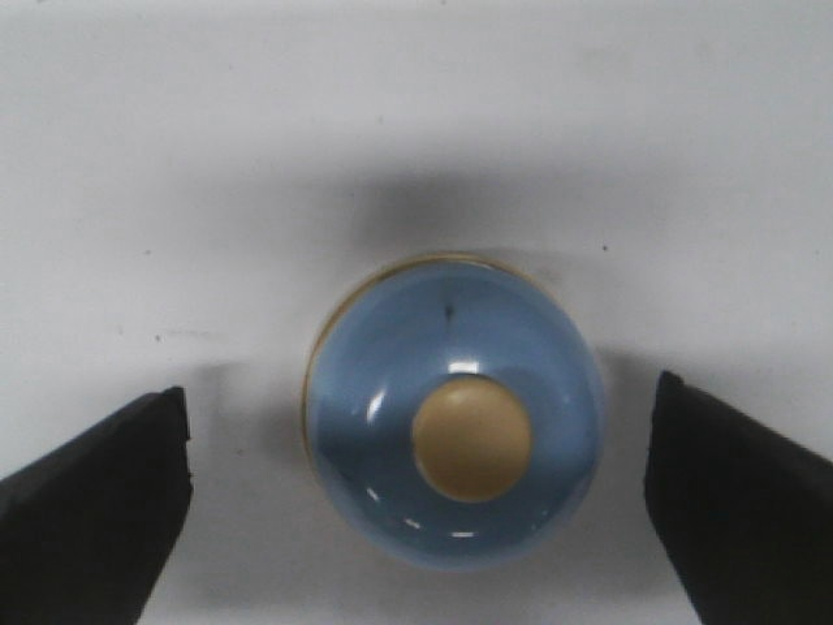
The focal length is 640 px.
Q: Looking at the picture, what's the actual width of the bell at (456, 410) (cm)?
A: Approximately 5.6 cm.
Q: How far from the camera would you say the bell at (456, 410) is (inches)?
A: Approximately 4.2 in.
